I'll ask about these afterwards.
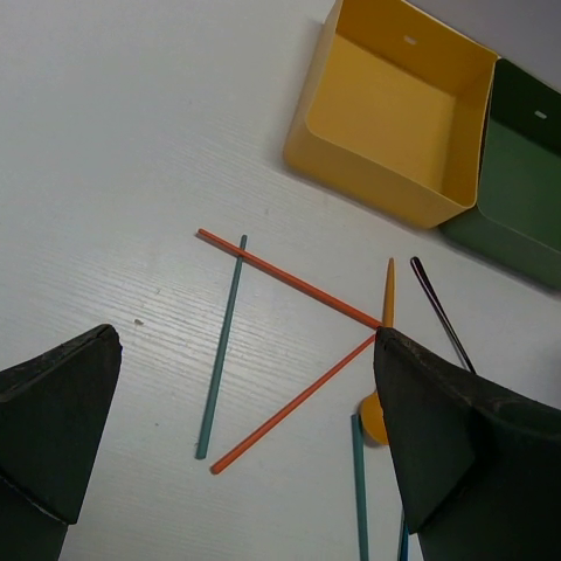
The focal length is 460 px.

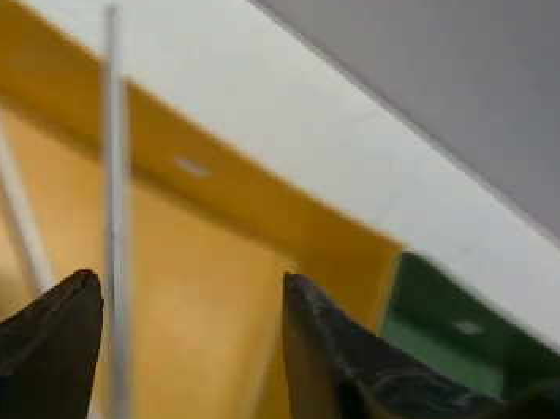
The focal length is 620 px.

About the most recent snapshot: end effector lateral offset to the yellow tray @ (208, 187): 3 mm right.
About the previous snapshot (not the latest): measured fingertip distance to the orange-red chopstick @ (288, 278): 258 mm.
